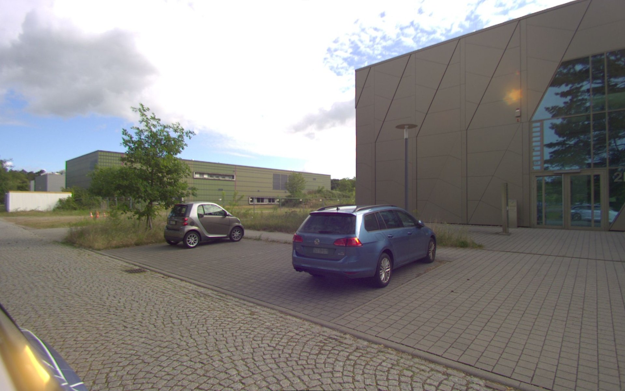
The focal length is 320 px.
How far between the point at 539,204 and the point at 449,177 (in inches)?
166

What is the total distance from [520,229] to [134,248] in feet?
52.2

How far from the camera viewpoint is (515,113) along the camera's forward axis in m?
15.7

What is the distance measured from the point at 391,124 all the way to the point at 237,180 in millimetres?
63428

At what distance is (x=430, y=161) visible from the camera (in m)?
18.4

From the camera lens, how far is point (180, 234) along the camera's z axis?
11.0 meters

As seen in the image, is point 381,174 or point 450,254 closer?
point 450,254

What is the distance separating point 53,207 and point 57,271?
43020 mm

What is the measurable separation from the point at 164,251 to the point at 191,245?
3.18 ft

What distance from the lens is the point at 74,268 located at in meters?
7.89

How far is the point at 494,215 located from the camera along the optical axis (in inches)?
637

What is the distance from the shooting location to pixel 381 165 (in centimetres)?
2042

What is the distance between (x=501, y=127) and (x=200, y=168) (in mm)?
65271

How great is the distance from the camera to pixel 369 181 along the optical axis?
68.8ft

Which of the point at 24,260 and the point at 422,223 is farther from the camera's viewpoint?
the point at 24,260

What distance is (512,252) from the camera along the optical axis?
9.16 metres

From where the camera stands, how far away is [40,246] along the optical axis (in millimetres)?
11874

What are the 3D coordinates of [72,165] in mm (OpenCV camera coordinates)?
(-49500, -5864, 68425)

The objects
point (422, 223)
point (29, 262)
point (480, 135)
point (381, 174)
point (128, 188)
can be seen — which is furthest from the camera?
point (381, 174)

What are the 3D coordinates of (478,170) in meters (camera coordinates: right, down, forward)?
(8.81, -1.21, 16.72)

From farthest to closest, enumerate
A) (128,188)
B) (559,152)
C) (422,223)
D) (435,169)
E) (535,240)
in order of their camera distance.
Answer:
(559,152), (435,169), (128,188), (535,240), (422,223)

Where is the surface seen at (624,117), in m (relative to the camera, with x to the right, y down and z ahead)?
(26.56, -6.25, 27.19)
